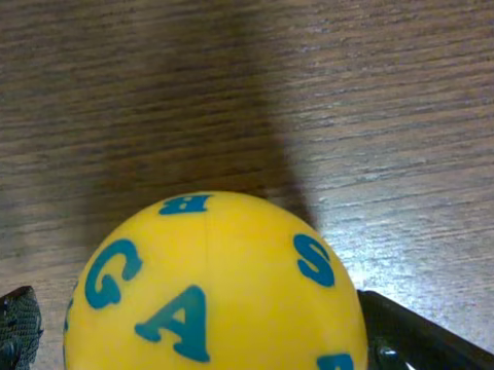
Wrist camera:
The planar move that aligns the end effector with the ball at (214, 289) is 0.3 cm to the right and 3.1 cm up.
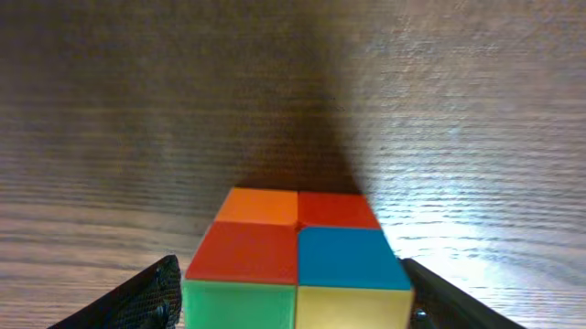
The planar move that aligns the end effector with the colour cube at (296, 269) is 0.2 cm to the right and 2.0 cm up.
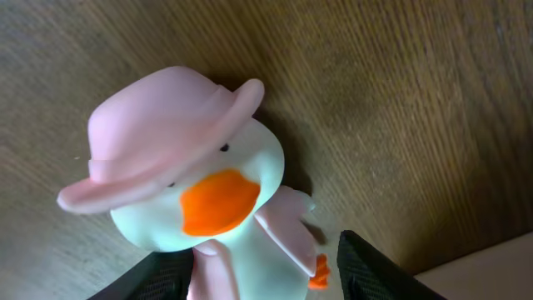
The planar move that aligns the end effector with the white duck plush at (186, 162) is 1.8 cm to the left and 4.1 cm up.
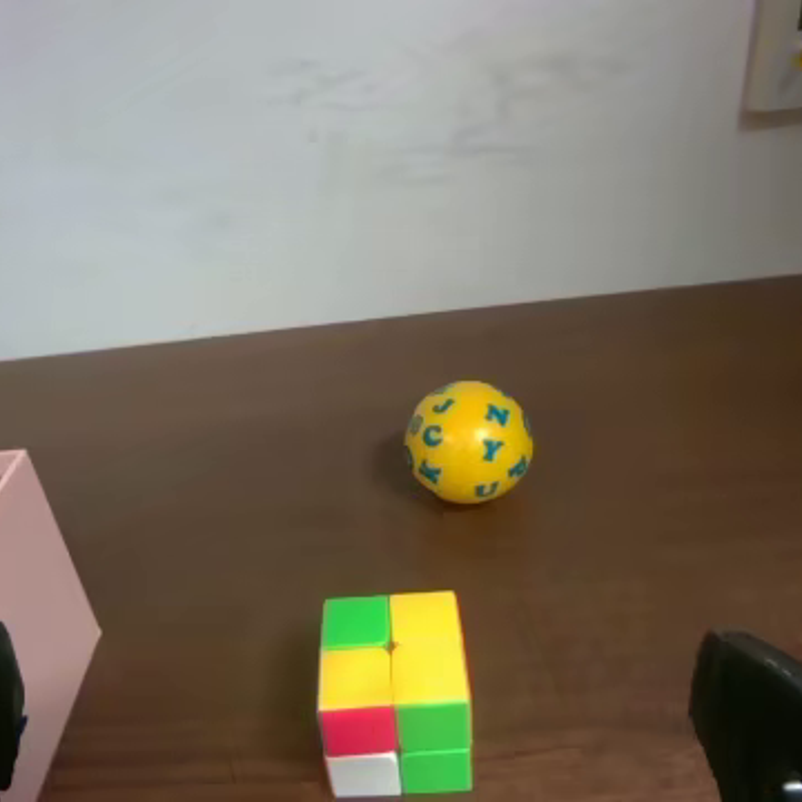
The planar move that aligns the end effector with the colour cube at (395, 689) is 0.9 cm to the right and 11.2 cm down.
